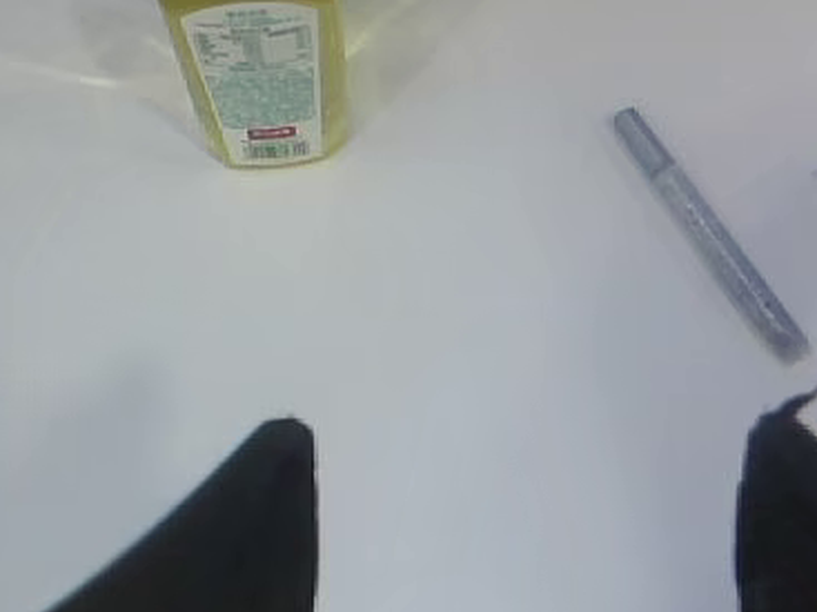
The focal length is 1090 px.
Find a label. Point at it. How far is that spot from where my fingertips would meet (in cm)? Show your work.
Where the fingertips would meet: pixel (530, 493), depth ~ 12.0 cm
Label: pixel (252, 50), depth ~ 36.5 cm
Forward = object depth - fingertip depth = 36.5 - 12.0 = 24.5 cm
Right of the fingertips ~ -8.8 cm
Down from the fingertips ~ -8.3 cm
Straight-line distance = sqrt(forward**2 + right**2 + down**2) = sqrt(24.5**2 + (-8.8)**2 + (-8.3)**2) = 27.3 cm
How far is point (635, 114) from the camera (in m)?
0.480
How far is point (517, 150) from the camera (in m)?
0.476
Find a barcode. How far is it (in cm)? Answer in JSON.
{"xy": [297, 150], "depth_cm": 44.3}
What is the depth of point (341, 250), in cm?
44.9
